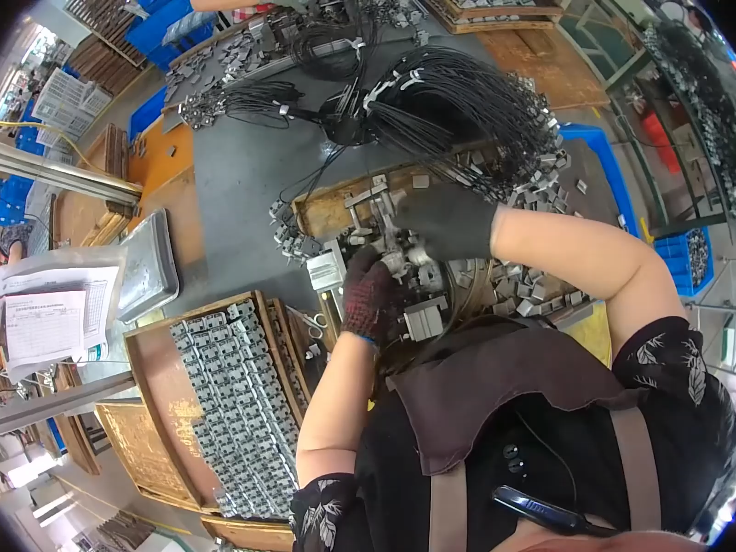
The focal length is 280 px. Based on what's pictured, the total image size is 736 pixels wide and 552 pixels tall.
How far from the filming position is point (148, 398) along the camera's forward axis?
495 mm

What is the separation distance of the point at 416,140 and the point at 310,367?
0.476 metres

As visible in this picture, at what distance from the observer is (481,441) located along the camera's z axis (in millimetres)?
172

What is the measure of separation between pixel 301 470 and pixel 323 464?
3.8 centimetres

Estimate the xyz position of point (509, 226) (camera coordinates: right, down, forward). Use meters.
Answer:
(0.148, -0.052, 0.267)

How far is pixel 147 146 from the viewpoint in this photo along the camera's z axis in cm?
67.2

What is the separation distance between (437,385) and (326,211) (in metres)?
0.423

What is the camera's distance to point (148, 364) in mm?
498

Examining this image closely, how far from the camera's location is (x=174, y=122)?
2.059 feet

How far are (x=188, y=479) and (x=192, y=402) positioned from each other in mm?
275

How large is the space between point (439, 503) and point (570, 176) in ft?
2.431

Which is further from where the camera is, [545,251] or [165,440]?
[165,440]

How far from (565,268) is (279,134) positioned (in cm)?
62.3

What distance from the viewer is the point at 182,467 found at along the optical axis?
48.3cm

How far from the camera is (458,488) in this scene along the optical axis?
16.0cm

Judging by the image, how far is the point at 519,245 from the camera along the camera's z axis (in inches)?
10.36

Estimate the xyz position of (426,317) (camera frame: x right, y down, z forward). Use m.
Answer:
(0.100, 0.071, 0.476)

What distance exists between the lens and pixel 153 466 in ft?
2.115

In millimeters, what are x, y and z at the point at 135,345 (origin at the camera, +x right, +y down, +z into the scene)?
(-570, 167, 501)
